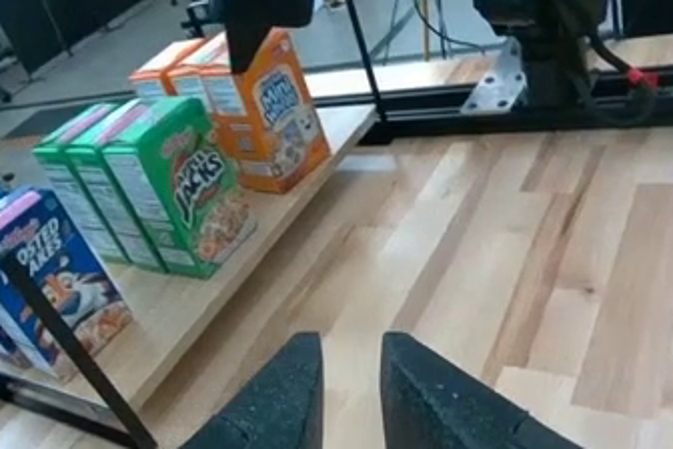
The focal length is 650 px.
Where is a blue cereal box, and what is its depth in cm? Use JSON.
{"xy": [27, 223], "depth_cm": 42.6}
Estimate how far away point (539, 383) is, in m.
0.379
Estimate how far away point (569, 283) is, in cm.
43.6
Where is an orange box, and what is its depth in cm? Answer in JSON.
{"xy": [261, 101], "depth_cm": 53.1}
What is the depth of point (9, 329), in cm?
45.7
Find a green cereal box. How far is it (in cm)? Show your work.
Location: (173, 169)
Opposite edges: (134, 209), (225, 158)
Size in the image = √((225 − 134)² + (209 − 158)²) = 104 px
Real size ≈ 8.0 cm
Distance from the camera = focal length × real size / size in the image = 650 × 8.0 / 104 = 50.0 cm
